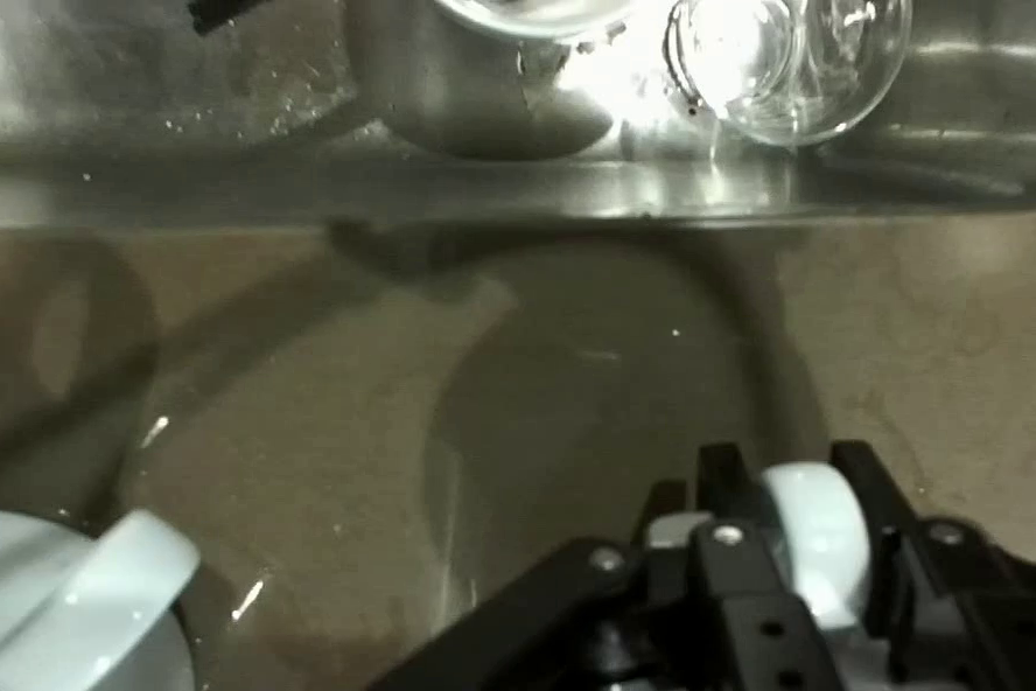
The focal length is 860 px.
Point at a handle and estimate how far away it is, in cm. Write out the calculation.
Position in the image: (67, 646)
Edges: (60, 586), (128, 651)
Size in the image = sqrt((128 - 60)^2 + (651 - 586)^2) = 94 px
Actual size: about 1.3 cm
Depth = focal length * actual size / size in the image = 860 * 1.3 / 94 = 11.9 cm
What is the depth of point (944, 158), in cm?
26.0
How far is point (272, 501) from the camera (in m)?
0.184
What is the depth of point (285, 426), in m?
0.179
